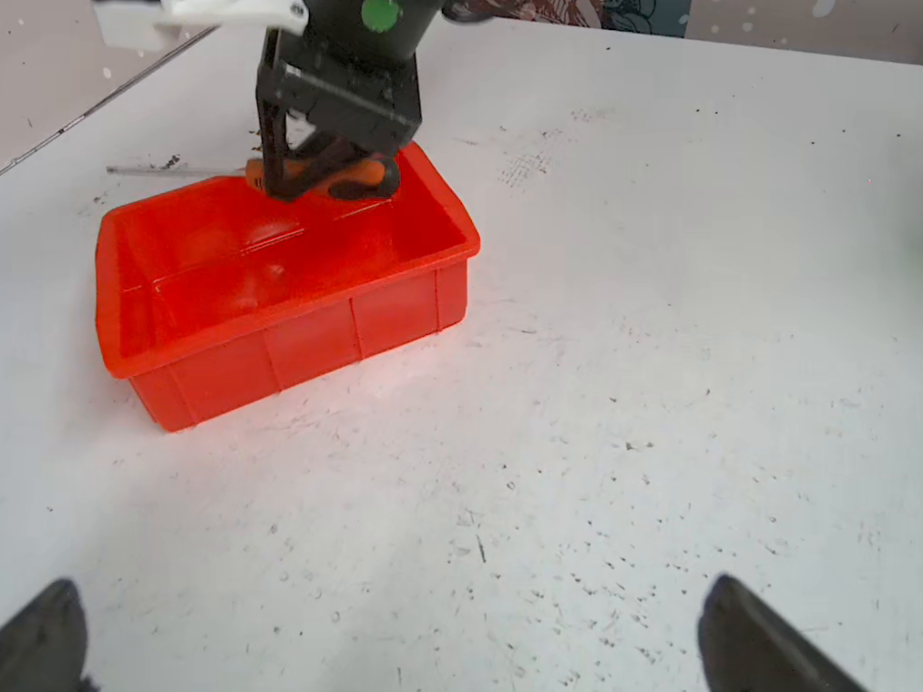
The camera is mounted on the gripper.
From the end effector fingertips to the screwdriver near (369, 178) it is 201 millimeters.
